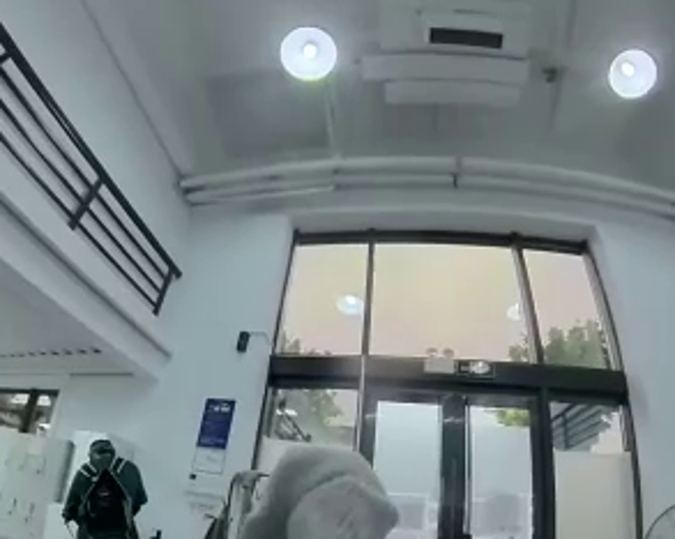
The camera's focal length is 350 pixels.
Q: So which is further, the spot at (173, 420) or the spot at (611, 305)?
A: The spot at (611, 305)
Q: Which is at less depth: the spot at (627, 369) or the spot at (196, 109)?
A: The spot at (627, 369)
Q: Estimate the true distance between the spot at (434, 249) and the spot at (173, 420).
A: About 3.33 metres
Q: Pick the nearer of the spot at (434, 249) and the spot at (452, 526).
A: The spot at (452, 526)
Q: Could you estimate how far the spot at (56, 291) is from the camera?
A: About 2.09 metres
